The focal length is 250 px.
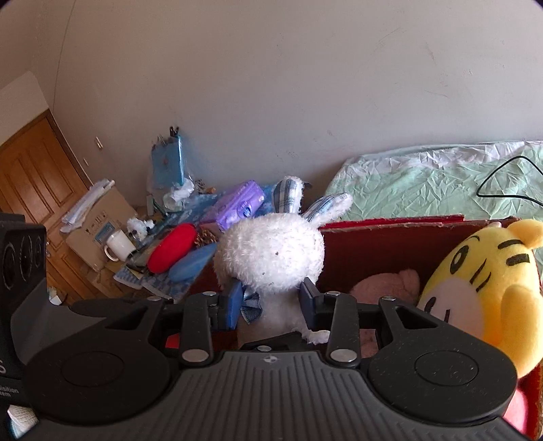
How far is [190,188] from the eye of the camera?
0.915 meters

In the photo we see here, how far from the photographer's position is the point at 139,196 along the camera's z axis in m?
1.459

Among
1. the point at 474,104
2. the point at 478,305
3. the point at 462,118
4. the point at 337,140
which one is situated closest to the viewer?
the point at 478,305

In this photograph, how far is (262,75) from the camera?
0.584 meters

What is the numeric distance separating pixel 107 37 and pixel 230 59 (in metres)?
0.705

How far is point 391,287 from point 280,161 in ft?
2.042

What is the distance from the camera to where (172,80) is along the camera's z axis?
2.392ft

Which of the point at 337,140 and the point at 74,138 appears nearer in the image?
the point at 337,140

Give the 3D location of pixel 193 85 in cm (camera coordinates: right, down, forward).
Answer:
(-25.5, -43.8, 71.0)

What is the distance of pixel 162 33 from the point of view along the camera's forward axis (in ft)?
1.988

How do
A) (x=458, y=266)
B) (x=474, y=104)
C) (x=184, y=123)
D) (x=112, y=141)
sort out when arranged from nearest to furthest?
(x=458, y=266) < (x=474, y=104) < (x=184, y=123) < (x=112, y=141)

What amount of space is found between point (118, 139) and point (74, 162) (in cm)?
123.5

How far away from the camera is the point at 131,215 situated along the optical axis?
1.086 meters

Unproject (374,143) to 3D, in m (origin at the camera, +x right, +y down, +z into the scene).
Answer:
(0.248, -0.189, 0.560)

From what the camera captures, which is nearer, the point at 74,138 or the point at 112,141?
the point at 112,141

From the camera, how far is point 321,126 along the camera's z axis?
0.606 m

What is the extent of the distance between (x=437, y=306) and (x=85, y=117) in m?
1.896

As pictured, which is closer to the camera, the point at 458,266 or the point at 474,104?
the point at 458,266

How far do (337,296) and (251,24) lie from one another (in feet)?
2.161

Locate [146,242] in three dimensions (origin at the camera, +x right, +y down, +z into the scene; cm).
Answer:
(-44.8, 7.6, 82.6)

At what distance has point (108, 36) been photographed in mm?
697

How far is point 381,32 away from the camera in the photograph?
37.6 centimetres

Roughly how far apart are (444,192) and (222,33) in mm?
656
